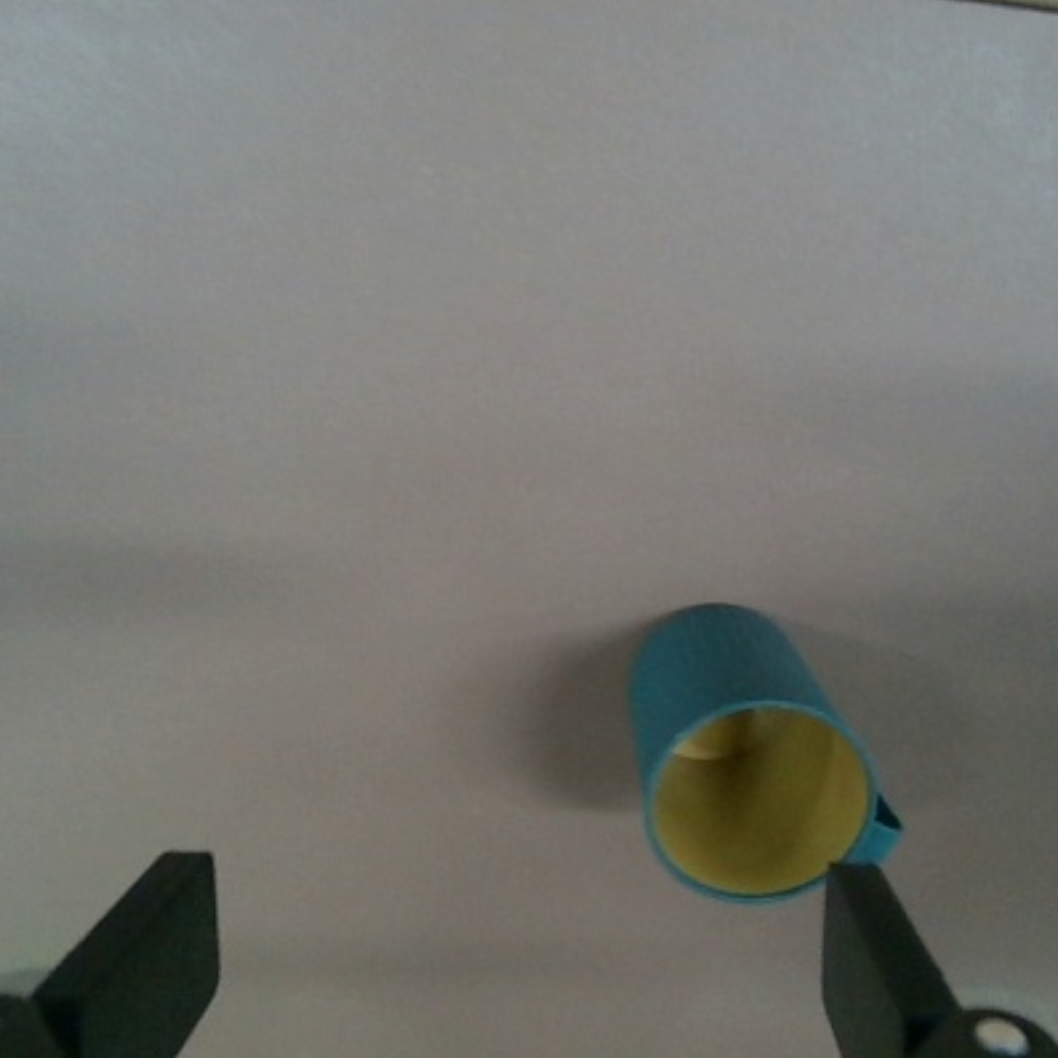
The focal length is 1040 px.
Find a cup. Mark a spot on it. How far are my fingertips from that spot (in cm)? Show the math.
Where the fingertips would meet: at (521, 916), depth ≈ 16.4 cm
Cup: at (744, 774), depth ≈ 44.0 cm
Ahead = object depth − fingertip depth = 44.0 − 16.4 = 27.6 cm
Right of the fingertips ≈ 7.8 cm
Down from the fingertips ≈ 4.4 cm
Distance = √(ahead² + right² + down²) = √(27.6² + 7.8² + 4.4²) = 29.0 cm
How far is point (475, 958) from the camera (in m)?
0.49
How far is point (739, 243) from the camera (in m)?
0.40
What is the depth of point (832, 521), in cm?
43.3
